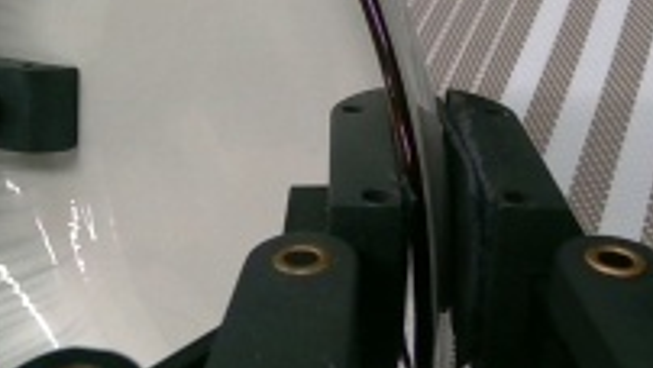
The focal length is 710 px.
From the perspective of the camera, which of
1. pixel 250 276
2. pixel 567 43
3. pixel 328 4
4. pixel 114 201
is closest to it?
pixel 250 276

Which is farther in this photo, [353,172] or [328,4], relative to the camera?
[328,4]

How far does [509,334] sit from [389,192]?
0.020 meters

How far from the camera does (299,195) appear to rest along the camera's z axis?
0.091 metres

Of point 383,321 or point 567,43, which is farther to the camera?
point 567,43

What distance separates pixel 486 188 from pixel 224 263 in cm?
10.4

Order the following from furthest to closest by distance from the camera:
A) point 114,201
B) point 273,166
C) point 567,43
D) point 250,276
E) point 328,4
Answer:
point 567,43
point 114,201
point 273,166
point 328,4
point 250,276

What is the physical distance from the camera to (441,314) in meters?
0.088

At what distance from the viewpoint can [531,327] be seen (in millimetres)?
77

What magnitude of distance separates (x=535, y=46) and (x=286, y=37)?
0.452ft

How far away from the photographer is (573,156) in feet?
0.695

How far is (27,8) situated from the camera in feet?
0.624

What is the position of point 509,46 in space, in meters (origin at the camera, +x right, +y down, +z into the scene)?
(0.069, -0.052, 0.257)

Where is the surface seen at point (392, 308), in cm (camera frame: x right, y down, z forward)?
(0.7, 1.4, 7.8)

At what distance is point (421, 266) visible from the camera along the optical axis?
8.5cm

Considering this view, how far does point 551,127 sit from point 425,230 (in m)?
0.152

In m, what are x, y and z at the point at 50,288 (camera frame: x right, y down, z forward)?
(-0.075, 0.028, 0.197)

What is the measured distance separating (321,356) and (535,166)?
0.129 ft

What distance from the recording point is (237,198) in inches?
6.62

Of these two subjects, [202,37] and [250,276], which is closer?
[250,276]

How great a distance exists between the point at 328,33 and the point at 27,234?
4.56 inches

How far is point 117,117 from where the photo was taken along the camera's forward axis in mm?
188

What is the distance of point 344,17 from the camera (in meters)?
0.127
